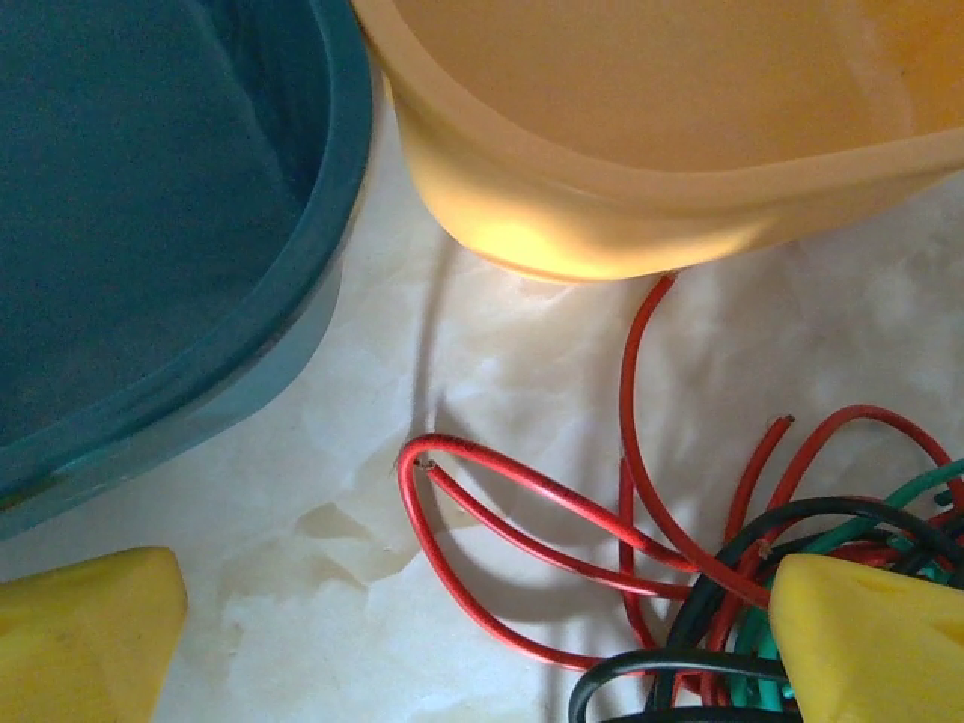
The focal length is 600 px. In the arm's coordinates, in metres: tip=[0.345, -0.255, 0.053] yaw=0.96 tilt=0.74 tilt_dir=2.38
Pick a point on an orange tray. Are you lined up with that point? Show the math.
Orange tray: at (633, 136)
Spot straight below the gripper: (453, 569)
Error right in the picture ~ 0.046 m
Error up in the picture ~ 0.109 m
Picture right, in the arm's axes = (cos(yaw), sin(yaw)) = (cos(0.96), sin(0.96)) = (0.574, 0.819)
Picture up, in the arm's axes = (-sin(yaw), cos(yaw)) = (-0.819, 0.574)
Move = error right * picture right + error up * picture up = 0.046 * (0.574, 0.819) + 0.109 * (-0.819, 0.574) = (-0.063, 0.100) m
Target = tip + move = (0.345, -0.255) + (-0.063, 0.100) = (0.282, -0.155) m
Length of the move = sqrt((-0.063)**2 + 0.100**2) = 0.118 m
Lined up (within 0.02 m)? 0.118 >= 0.02, so no
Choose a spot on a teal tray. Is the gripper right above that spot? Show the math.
Teal tray: at (151, 226)
Spot straight below the gripper: (453, 569)
Error right in the picture ~ -0.073 m
Error up in the picture ~ 0.076 m
Picture right, in the arm's axes = (cos(yaw), sin(yaw)) = (cos(0.96), sin(0.96)) = (0.574, 0.819)
Picture up, in the arm's axes = (-sin(yaw), cos(yaw)) = (-0.819, 0.574)
Move = error right * picture right + error up * picture up = -0.073 * (0.574, 0.819) + 0.076 * (-0.819, 0.574) = (-0.104, -0.016) m
Target = tip + move = (0.345, -0.255) + (-0.104, -0.016) = (0.241, -0.271) m
Length of the move = sqrt((-0.104)**2 + (-0.016)**2) = 0.105 m
Lined up (within 0.02 m)? 0.105 >= 0.02, so no
